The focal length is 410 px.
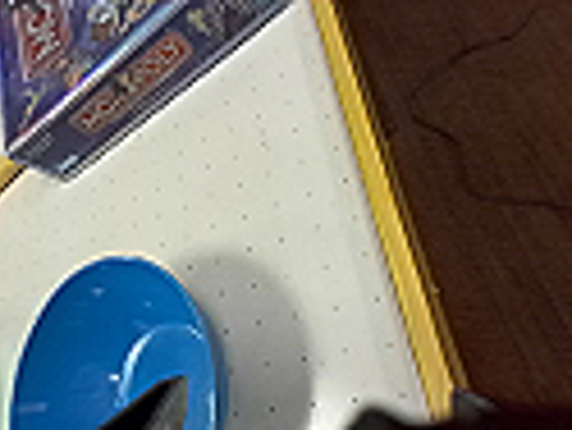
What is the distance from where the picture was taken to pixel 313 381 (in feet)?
0.745

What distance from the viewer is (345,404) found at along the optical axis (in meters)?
0.218

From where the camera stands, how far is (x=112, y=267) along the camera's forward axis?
0.773 feet

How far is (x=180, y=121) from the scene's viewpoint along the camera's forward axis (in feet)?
1.063

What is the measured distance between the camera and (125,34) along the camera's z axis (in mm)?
294

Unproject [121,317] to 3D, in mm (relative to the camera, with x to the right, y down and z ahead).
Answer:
(-109, 68, 265)

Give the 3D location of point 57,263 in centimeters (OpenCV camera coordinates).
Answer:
(-19.7, 4.2, 34.2)

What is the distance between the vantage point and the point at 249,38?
32.1 centimetres

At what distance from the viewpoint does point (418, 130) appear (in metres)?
1.035

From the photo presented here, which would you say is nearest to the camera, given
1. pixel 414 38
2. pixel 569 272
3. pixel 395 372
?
pixel 395 372

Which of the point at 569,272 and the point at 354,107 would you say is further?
the point at 569,272

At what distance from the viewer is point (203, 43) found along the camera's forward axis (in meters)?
0.311

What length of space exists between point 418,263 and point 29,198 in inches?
14.12

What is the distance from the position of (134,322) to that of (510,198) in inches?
34.31

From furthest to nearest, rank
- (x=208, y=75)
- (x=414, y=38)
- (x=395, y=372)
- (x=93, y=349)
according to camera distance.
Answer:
(x=414, y=38) > (x=208, y=75) > (x=93, y=349) > (x=395, y=372)

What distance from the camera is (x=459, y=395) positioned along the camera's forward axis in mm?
111

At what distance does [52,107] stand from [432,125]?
2.953ft

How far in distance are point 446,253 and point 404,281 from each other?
0.801 m

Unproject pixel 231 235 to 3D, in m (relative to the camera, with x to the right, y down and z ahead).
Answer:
(-0.037, 0.014, 0.275)

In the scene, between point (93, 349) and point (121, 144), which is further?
point (121, 144)

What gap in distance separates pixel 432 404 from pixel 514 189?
848mm

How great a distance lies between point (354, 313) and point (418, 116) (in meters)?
0.914

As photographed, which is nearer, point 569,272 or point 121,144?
point 121,144
